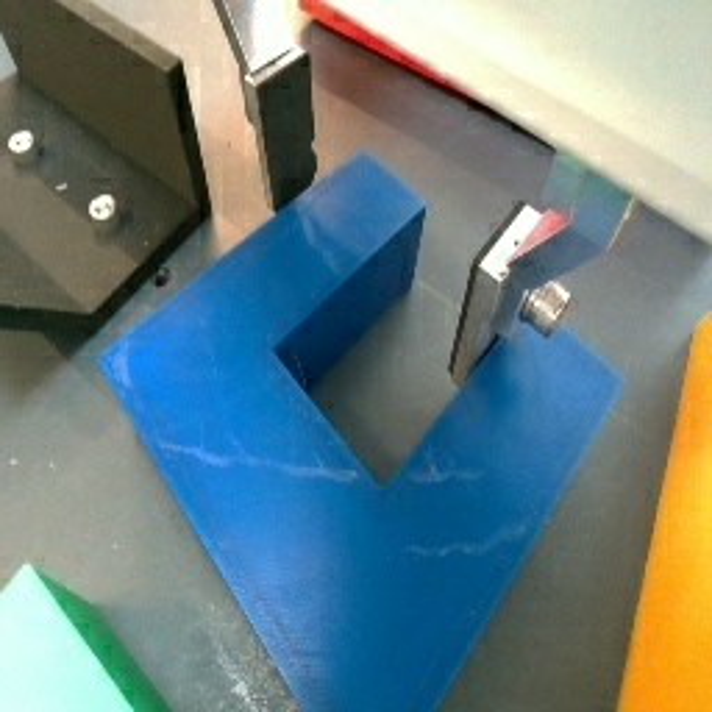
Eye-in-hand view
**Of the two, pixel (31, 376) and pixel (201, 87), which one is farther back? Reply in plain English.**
My answer is pixel (201, 87).

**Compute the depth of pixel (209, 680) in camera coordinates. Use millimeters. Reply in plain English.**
Somewhere near 108 mm.

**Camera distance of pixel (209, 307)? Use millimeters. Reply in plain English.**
Pixel (209, 307) sits about 123 mm away.

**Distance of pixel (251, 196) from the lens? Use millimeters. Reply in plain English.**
The camera is 184 mm from pixel (251, 196).

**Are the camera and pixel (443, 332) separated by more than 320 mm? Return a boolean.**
false

